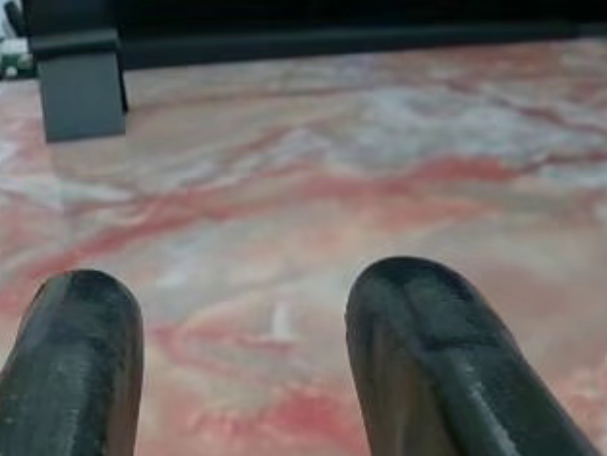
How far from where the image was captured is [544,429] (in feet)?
0.23

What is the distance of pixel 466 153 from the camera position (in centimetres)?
54.2

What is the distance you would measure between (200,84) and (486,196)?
383 millimetres

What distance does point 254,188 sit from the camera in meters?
0.50

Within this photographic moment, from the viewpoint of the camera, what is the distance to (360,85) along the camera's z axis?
723 mm

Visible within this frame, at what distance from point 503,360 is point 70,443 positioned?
0.04 m

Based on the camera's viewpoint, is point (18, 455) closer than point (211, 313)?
Yes

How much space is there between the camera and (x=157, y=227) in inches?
17.77

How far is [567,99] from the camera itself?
0.65 metres

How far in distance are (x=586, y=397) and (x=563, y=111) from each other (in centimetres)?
36.4

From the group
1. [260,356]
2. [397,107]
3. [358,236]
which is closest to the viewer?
[260,356]

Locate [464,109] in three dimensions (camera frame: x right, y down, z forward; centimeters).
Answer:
(12.3, -9.2, 63.7)

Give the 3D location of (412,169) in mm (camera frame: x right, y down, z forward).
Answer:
(68, -37, 519)

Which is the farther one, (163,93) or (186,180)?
(163,93)

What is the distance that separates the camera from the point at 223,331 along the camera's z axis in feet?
1.12

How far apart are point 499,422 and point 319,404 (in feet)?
0.76

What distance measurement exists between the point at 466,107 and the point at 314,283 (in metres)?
0.31

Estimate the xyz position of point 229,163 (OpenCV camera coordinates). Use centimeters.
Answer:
(-5.3, -4.5, 55.0)

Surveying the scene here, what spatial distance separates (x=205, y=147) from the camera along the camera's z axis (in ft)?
1.92

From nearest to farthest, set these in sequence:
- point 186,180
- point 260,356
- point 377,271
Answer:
point 377,271 → point 260,356 → point 186,180

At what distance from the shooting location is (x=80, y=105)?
24.40 inches

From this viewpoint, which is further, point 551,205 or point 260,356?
point 551,205
